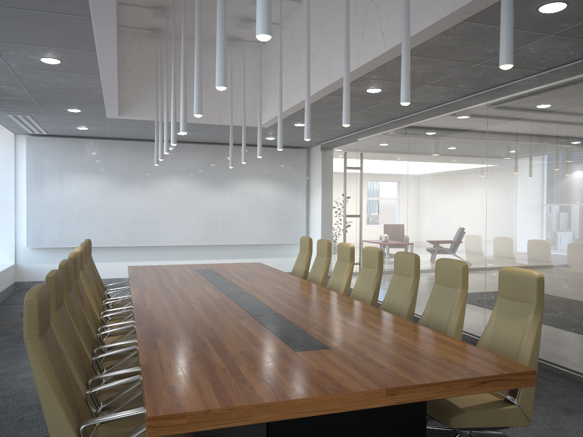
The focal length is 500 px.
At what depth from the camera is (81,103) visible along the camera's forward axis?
7922 millimetres

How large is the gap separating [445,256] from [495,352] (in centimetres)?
375

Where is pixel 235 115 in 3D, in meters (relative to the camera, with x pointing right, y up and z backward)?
(-1.07, 1.97, -9.61)

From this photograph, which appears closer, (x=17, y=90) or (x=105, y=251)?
(x=17, y=90)

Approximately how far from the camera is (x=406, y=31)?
11.8ft

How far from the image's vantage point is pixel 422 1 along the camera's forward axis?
454cm

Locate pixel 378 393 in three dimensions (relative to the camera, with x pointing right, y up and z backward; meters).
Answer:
(0.47, -0.95, -2.75)

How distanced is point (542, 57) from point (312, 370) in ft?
14.2

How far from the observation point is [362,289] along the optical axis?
6.32 meters

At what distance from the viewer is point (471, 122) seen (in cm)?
719

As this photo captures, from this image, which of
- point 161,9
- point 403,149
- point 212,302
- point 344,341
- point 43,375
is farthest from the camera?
point 403,149

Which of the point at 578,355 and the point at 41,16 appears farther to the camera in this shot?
the point at 578,355

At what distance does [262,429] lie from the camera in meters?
4.27

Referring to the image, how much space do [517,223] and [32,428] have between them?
572 cm

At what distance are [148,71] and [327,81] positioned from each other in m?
4.00

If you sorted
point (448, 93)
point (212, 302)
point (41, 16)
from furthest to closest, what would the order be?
point (448, 93) > point (212, 302) > point (41, 16)

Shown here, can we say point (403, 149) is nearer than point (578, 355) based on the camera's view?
No

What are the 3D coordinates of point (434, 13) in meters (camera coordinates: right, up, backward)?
(1.24, 1.77, -4.36)

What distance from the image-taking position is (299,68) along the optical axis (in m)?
7.64

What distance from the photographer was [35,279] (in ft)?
37.6

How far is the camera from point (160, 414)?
7.84ft

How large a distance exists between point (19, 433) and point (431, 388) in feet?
11.2

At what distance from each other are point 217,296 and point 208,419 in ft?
10.5
